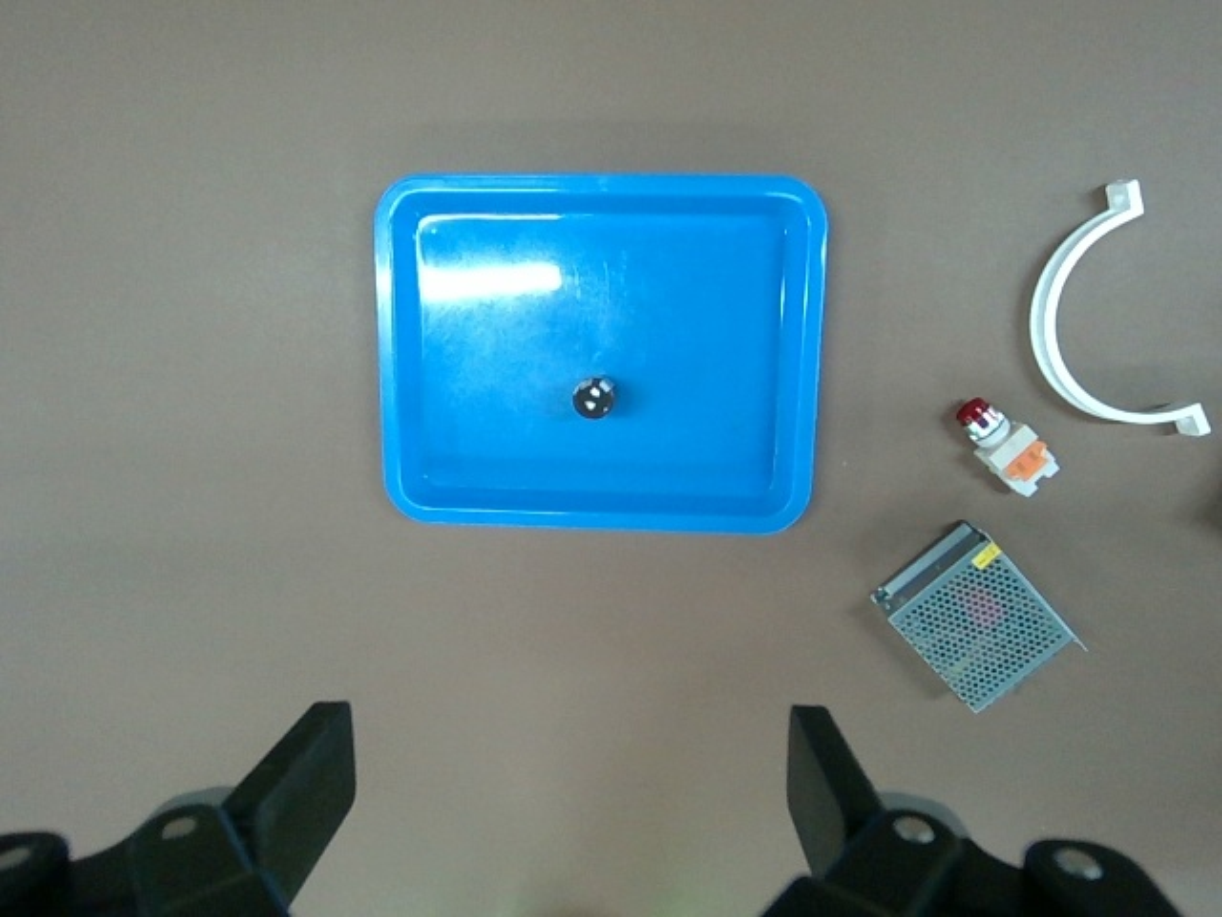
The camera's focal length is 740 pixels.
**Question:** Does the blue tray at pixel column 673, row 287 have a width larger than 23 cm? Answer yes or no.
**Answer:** Yes

